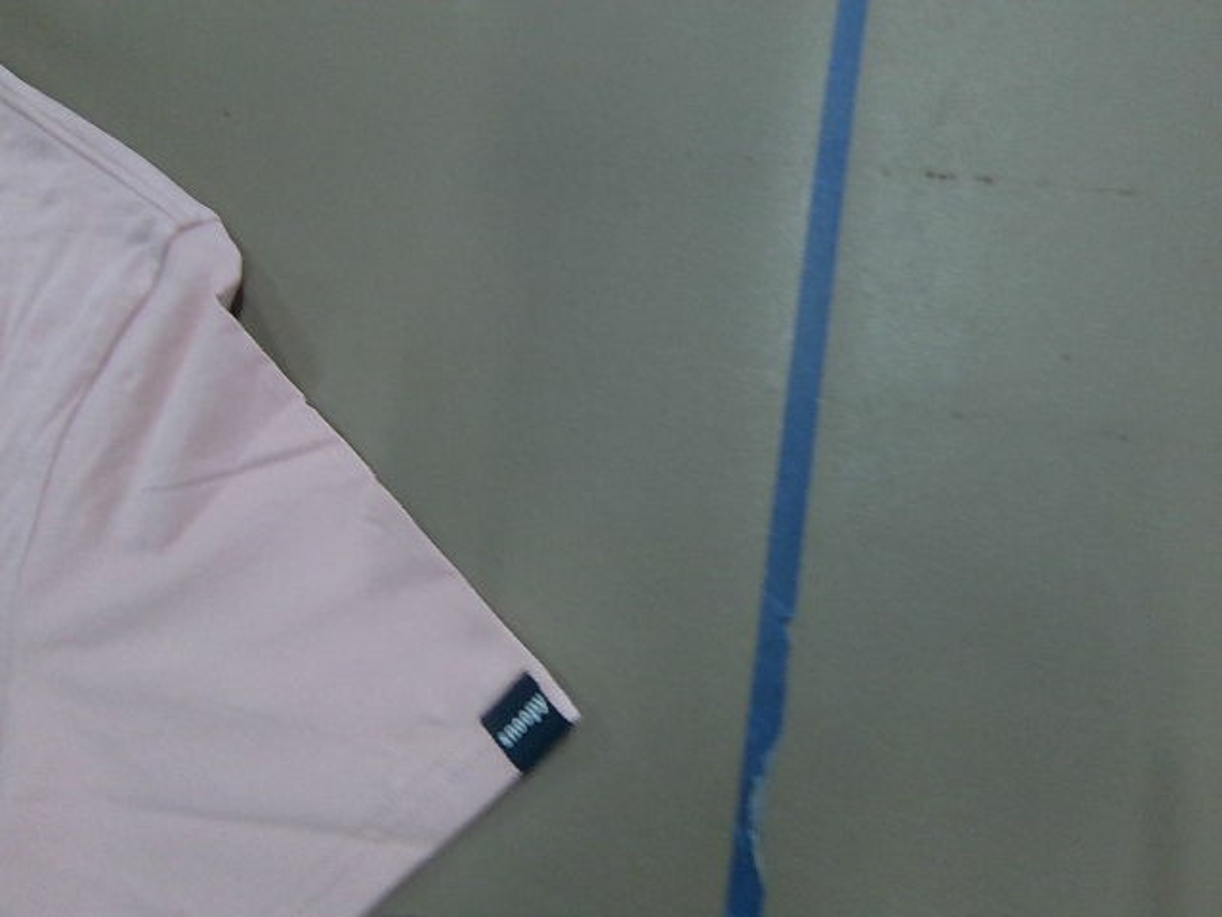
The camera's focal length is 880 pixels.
1. How wide must the gripper open to fit around the sleeve tag? (Unit: inches) Leave out the unit.
0.8
2. Depth of the sleeve tag from the viewer? (Unit: inches) Leave out the unit.
10.1
